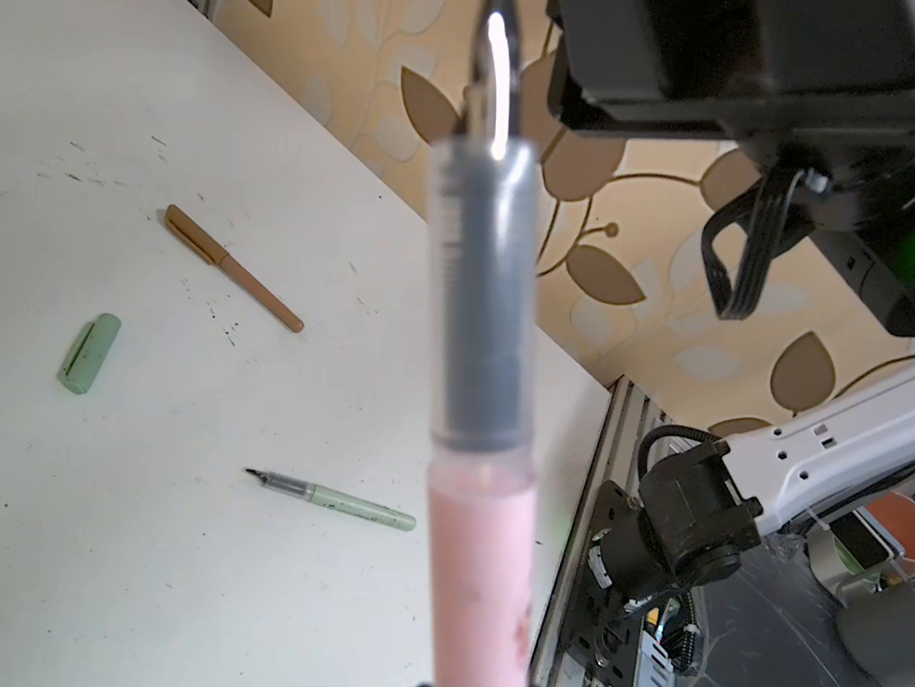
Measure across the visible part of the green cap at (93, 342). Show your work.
True size ≈ 5.5 cm
Opposite edges: (69, 390), (108, 313)
Size in pixels = √((108 − 69)² + (390 − 313)²) = 86 px
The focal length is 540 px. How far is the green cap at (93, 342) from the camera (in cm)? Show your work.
Distance from the camera = focal length × true size / size in pixels = 540 × 5.5 / 86 = 34.5 cm
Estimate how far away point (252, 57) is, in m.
0.733
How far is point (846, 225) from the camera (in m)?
0.170
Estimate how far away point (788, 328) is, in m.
0.653
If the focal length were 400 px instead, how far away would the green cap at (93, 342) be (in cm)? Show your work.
Distance from the camera = focal length × true size / size in pixels = 400 × 5.5 / 86 = 25.6 cm
